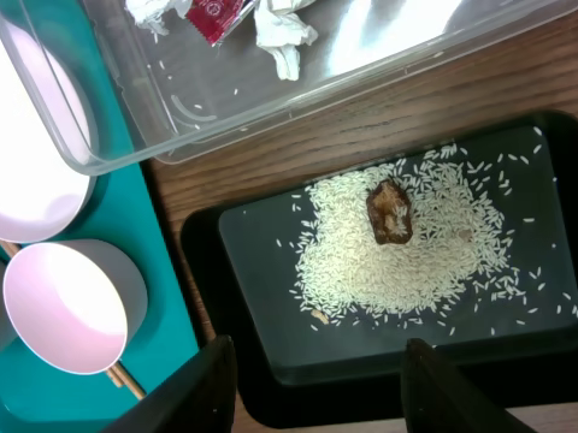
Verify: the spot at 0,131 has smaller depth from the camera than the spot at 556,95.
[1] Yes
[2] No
2
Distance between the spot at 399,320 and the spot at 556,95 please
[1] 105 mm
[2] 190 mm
2
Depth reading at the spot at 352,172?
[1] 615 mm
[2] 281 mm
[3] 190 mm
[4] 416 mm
2
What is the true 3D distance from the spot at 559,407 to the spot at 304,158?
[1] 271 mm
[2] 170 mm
1
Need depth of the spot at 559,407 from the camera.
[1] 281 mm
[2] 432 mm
1
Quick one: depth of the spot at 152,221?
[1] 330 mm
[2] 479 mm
1
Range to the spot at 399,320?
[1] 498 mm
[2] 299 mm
2
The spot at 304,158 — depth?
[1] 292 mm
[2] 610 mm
1
